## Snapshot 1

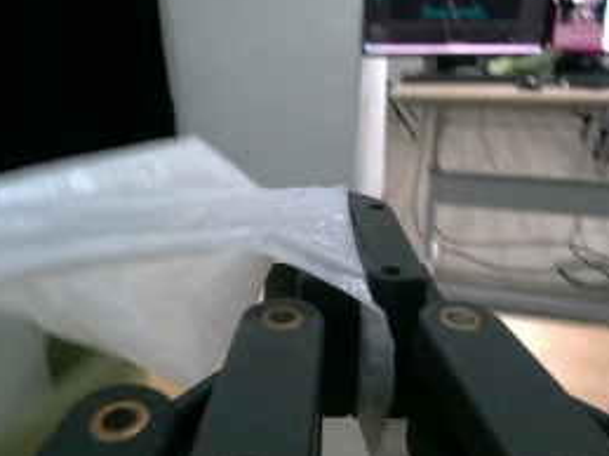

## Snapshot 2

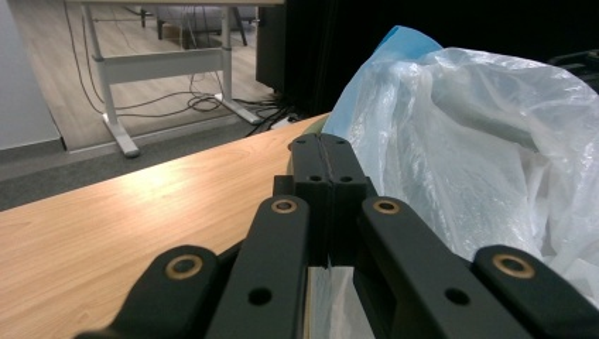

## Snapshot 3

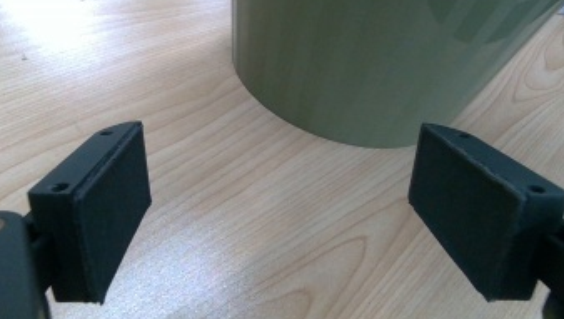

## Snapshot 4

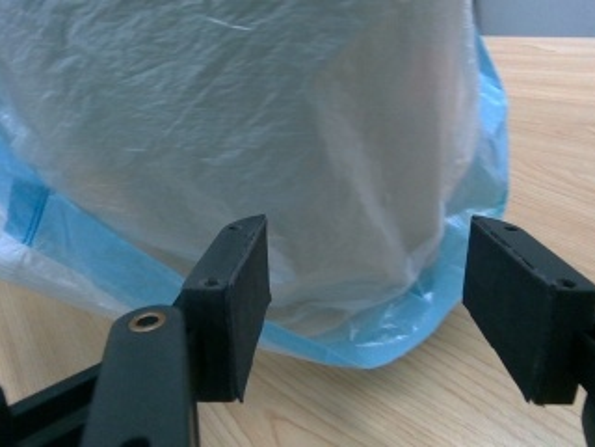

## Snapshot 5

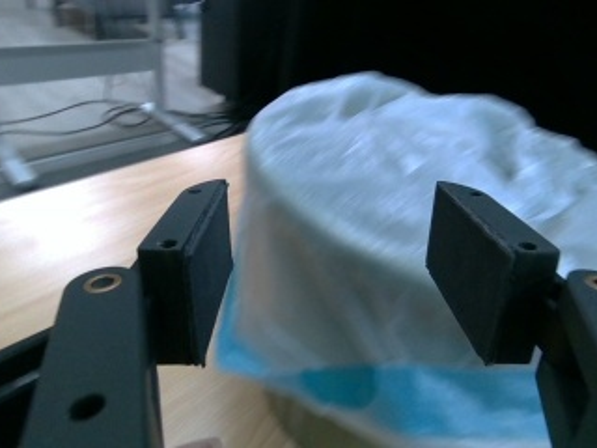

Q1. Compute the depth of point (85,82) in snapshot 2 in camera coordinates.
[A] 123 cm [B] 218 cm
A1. B

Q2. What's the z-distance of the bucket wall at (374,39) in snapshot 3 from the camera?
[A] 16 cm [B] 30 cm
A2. A

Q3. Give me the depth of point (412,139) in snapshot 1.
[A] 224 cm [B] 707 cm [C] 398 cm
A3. C

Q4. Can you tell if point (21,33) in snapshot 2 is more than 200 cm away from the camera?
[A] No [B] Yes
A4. B

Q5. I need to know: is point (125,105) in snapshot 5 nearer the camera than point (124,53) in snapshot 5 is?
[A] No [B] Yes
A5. A

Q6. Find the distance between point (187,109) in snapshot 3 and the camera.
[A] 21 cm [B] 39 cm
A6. A

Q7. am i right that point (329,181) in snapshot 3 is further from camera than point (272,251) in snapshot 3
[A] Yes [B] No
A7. A

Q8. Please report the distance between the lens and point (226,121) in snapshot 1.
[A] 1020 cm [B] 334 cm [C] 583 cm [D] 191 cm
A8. D

